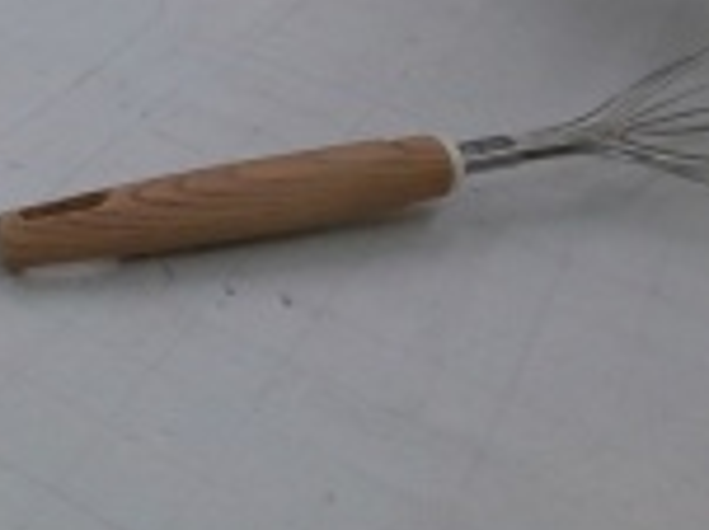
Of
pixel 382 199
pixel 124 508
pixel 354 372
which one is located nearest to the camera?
pixel 124 508

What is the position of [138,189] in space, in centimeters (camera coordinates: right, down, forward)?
(-5.4, -1.8, 24.6)

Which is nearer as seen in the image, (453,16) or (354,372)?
(354,372)

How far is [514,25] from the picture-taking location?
1.322ft

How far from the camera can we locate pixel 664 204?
32.6 centimetres

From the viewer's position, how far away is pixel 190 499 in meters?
0.199

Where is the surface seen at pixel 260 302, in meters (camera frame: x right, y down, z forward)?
(-0.024, 0.009, 0.251)

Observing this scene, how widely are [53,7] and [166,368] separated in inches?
6.92

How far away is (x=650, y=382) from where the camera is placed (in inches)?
10.24

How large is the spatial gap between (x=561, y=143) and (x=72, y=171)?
0.478 ft

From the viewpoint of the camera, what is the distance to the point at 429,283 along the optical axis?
27.2cm

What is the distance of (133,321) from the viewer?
0.234m

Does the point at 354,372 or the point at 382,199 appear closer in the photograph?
the point at 354,372

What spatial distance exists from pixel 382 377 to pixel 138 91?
13.1cm

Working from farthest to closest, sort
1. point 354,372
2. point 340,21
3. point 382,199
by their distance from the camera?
point 340,21, point 382,199, point 354,372

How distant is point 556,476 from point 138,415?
0.091 m

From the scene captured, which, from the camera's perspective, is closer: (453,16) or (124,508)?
(124,508)

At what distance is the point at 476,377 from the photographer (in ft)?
0.813

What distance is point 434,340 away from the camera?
0.834 ft

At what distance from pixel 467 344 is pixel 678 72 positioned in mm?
193

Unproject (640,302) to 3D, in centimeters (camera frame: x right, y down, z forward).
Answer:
(7.4, 1.0, 28.4)

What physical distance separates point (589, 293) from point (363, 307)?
6.4cm

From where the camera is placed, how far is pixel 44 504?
18.9 cm
